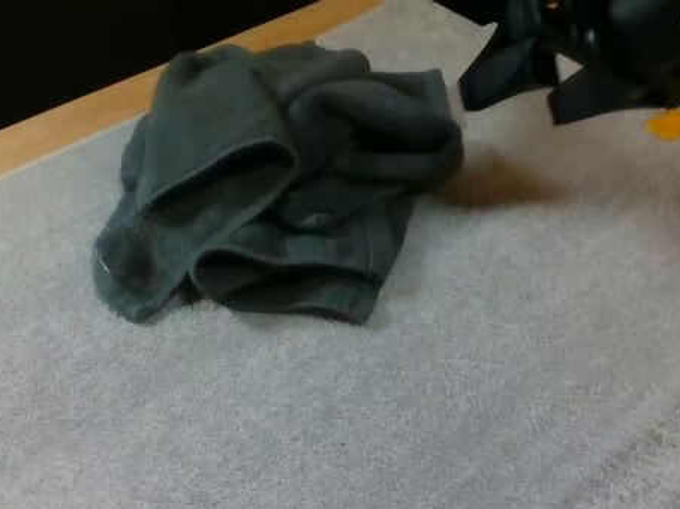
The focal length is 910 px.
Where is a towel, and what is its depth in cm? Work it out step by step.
Location: (277, 165)
Edge pixels: (124, 181), (440, 184)
Size in pixels = sqrt((440 - 124)**2 + (184 - 181)**2) = 316 px
Physical size ~ 20.9 cm
Depth = focal length * physical size / size in pixels = 910 * 20.9 / 316 = 60.2 cm
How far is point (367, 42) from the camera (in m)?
0.748
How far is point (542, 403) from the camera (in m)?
0.508
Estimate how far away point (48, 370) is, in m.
0.514
